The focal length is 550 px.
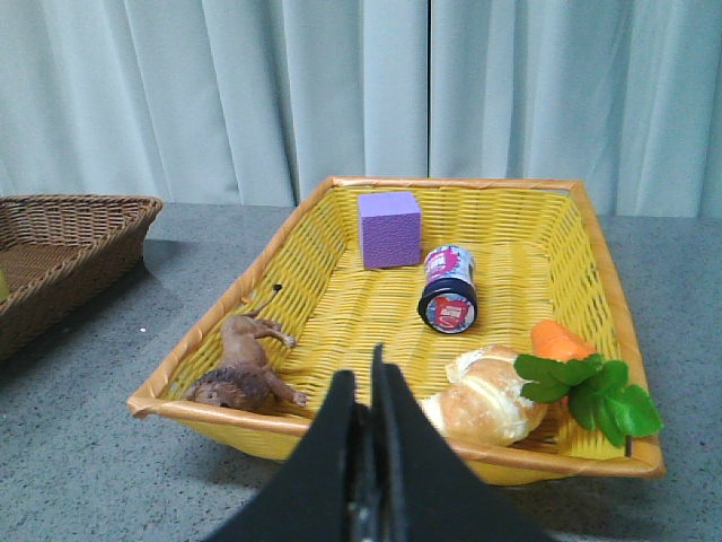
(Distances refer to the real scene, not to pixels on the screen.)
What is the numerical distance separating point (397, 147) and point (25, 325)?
467mm

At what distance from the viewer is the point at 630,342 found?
347 mm

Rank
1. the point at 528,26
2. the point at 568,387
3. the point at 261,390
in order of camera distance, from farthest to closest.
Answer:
the point at 528,26 → the point at 261,390 → the point at 568,387

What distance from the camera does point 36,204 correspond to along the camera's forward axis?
0.689 meters

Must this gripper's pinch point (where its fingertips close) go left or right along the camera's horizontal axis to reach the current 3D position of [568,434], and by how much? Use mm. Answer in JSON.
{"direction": "right", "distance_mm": 125}

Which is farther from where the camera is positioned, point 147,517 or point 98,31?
point 98,31

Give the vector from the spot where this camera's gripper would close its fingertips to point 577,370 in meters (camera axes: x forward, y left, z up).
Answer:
(0.188, -0.117, -0.030)

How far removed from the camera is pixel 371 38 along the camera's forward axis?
67.9 cm

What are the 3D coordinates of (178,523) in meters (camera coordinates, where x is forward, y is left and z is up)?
(0.328, 0.105, -0.155)

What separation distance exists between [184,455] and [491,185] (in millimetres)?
405

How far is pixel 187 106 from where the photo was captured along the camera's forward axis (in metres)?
0.775

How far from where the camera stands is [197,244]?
0.705 metres

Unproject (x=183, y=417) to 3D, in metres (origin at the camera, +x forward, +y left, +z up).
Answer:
(0.314, 0.098, -0.090)

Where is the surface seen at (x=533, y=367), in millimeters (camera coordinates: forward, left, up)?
(297, -93, -58)

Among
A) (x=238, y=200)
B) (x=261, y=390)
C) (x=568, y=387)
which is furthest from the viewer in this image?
(x=238, y=200)

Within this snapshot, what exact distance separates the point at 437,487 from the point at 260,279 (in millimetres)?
423

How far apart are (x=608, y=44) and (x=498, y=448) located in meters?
0.532

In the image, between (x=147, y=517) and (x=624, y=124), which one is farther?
(x=624, y=124)

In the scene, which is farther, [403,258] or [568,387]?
[403,258]

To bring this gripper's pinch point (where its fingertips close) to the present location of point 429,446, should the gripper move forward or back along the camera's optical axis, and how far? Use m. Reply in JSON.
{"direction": "back", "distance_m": 0.035}

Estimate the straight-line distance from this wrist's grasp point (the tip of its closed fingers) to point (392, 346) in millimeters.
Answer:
355

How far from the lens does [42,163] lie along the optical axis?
2.893 feet

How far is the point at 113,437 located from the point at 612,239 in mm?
554

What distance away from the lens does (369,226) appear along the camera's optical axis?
21.70 inches

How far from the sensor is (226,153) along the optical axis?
796mm

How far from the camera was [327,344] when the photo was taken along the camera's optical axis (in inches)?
18.64

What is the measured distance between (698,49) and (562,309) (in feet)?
1.180
